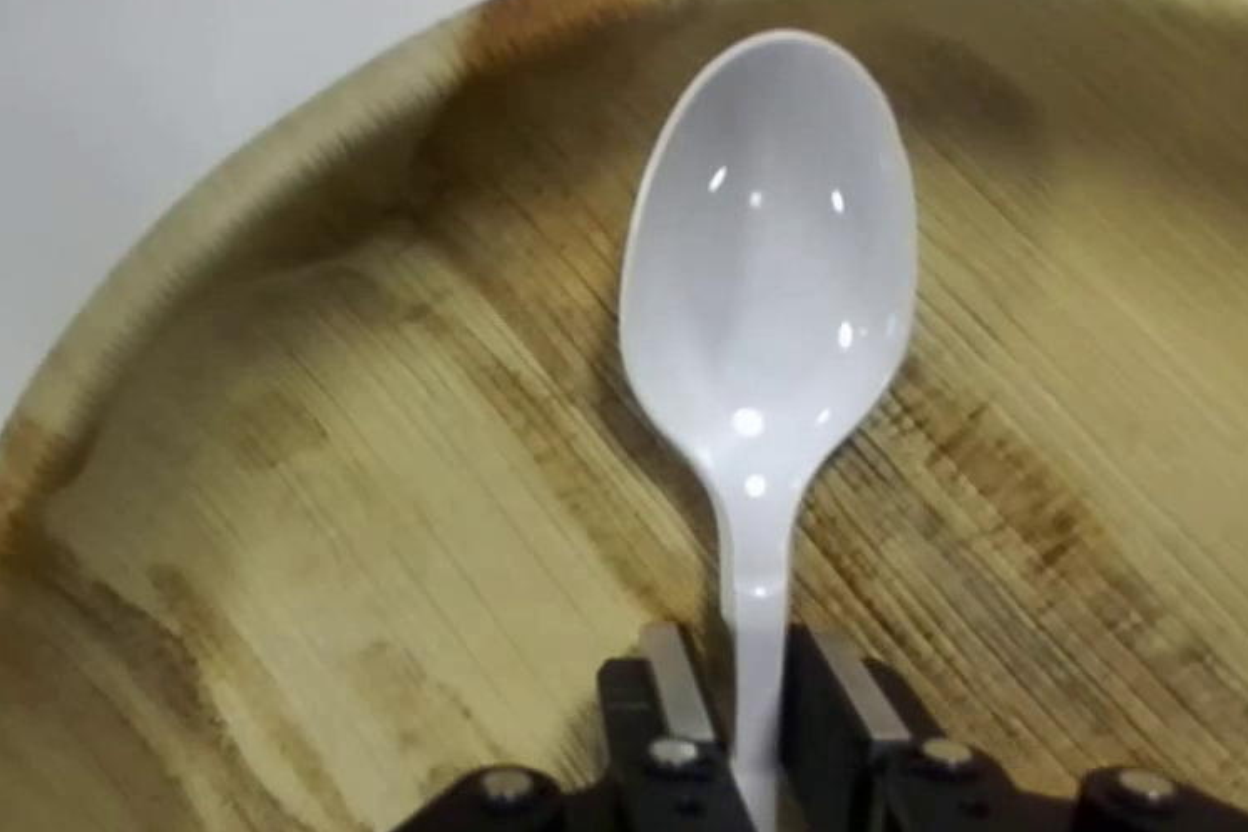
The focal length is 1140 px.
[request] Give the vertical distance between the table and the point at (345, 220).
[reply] Its height is 20 millimetres.
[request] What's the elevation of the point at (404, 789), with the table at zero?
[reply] Its height is 0 millimetres.
